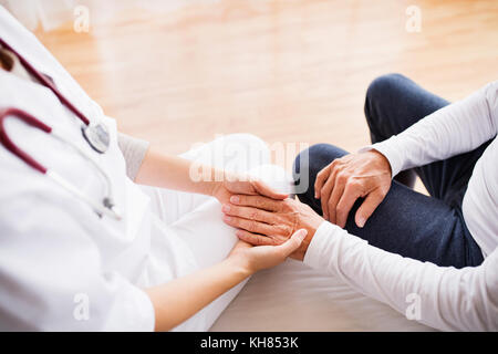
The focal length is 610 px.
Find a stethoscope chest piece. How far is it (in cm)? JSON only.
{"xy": [96, 136], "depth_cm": 99.8}
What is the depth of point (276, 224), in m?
1.189
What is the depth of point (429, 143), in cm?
123.0
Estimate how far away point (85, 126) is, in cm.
99.4
